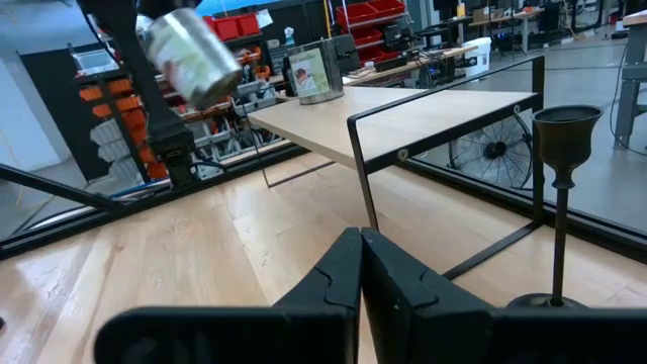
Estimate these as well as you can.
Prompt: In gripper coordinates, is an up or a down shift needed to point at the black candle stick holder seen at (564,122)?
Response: up

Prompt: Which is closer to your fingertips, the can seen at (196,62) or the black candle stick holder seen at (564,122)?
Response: the black candle stick holder

